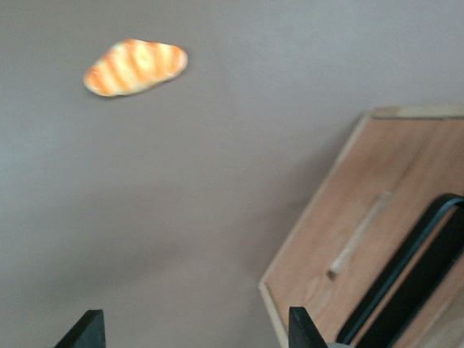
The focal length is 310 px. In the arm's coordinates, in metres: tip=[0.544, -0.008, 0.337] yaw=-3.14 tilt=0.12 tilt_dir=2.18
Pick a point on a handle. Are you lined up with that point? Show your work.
Handle: at (412, 278)
Where the gripper would land: (193, 177)
Error right in the image ≈ 0.184 m
Error up in the image ≈ -0.042 m
Image right, in the arm's axes = (cos(yaw), sin(yaw)) = (cos(-3.14), sin(-3.14)) = (-1.000, -0.002)
Image up, in the arm's axes = (-sin(yaw), cos(yaw)) = (0.002, -1.000)
Move = error right * image right + error up * image up = 0.184 * (-1.000, -0.002) + (-0.042) * (0.002, -1.000) = (-0.184, 0.042) m
New position = tip + move = (0.544, -0.008) + (-0.184, 0.042) = (0.360, 0.034) m
Distance to move = sqrt((-0.184)^2 + 0.042^2) = 0.189 m
Lined up (within 0.02 m)? 0.189 >= 0.02, so no
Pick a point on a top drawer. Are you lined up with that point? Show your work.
Top drawer: at (357, 242)
Where the gripper would land: (193, 177)
Error right in the image ≈ 0.184 m
Error up in the image ≈ -0.048 m
Image right, in the arm's axes = (cos(yaw), sin(yaw)) = (cos(-3.14), sin(-3.14)) = (-1.000, -0.002)
Image up, in the arm's axes = (-sin(yaw), cos(yaw)) = (0.002, -1.000)
Move = error right * image right + error up * image up = 0.184 * (-1.000, -0.002) + (-0.048) * (0.002, -1.000) = (-0.184, 0.048) m
New position = tip + move = (0.544, -0.008) + (-0.184, 0.048) = (0.360, 0.040) m
Distance to move = sqrt((-0.184)^2 + 0.048^2) = 0.190 m
Lined up (within 0.02 m)? 0.190 >= 0.02, so no
